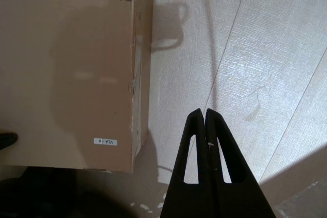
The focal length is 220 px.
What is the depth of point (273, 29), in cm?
42.6
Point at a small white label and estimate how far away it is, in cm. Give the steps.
Position in the image: (105, 141)
Opposite edges: (93, 140), (117, 142)
Apparent span = sqrt((117 - 93)^2 + (142 - 140)^2) = 24 px
Physical span: about 4.2 cm
Distance from the camera = focal length * physical span / apparent span = 220 * 4.2 / 24 = 38.5 cm
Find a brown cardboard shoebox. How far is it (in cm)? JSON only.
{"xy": [52, 68], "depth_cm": 34.4}
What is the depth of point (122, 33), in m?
0.323
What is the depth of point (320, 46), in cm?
43.4
